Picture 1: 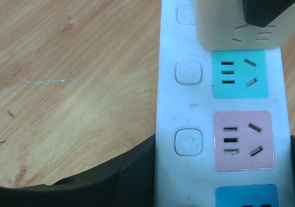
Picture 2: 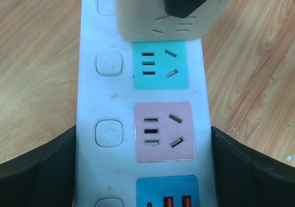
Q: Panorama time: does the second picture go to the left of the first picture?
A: no
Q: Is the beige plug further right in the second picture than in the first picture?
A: no
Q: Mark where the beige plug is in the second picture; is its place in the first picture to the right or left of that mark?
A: right
